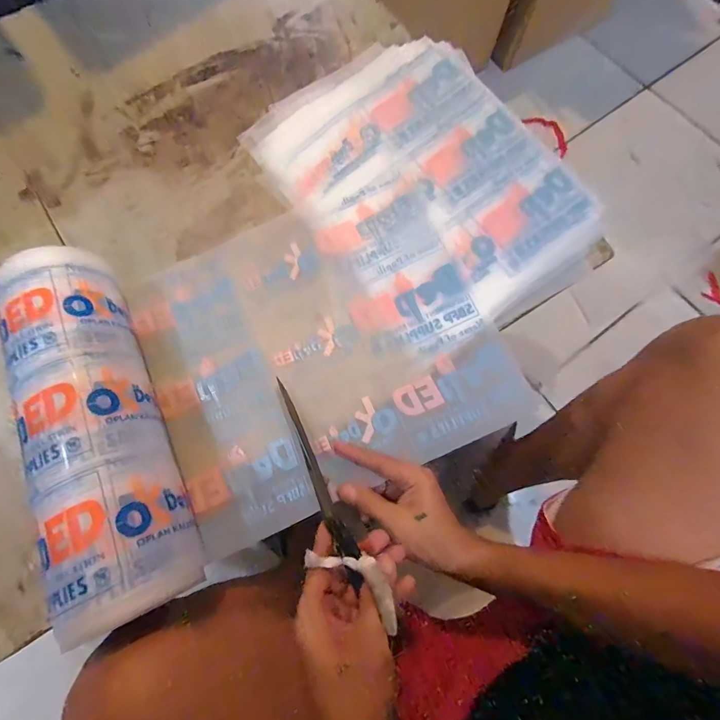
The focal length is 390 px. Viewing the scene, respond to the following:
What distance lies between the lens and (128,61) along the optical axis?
0.519 metres

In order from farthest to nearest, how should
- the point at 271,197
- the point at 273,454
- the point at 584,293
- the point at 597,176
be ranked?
the point at 597,176
the point at 584,293
the point at 271,197
the point at 273,454

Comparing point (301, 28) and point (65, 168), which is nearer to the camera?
point (65, 168)

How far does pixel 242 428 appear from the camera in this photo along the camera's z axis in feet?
1.284

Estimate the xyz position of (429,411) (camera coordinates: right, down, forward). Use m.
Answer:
(0.071, 0.053, 0.402)

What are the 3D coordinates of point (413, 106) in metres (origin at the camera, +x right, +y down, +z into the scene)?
(0.066, -0.317, 0.478)

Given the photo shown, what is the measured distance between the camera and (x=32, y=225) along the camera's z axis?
18.18 inches

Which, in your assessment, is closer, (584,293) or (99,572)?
(99,572)

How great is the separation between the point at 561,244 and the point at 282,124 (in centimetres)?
38.4

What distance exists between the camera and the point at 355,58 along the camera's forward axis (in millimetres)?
525

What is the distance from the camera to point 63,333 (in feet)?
1.098

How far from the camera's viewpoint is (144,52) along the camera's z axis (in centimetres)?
52.4

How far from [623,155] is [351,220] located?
91.9 cm

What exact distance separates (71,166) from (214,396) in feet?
1.254

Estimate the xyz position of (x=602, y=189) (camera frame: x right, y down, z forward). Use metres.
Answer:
(0.652, -0.460, 1.063)

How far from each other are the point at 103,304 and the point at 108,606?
263mm

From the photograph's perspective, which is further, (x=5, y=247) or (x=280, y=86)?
(x=280, y=86)

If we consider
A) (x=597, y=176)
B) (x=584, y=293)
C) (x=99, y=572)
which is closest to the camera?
(x=99, y=572)

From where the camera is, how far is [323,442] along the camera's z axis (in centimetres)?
38.6

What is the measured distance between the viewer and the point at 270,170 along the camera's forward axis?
0.489 m

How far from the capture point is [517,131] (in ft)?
1.566

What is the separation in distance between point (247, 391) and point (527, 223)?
1.194 feet

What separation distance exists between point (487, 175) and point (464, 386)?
25.7 cm
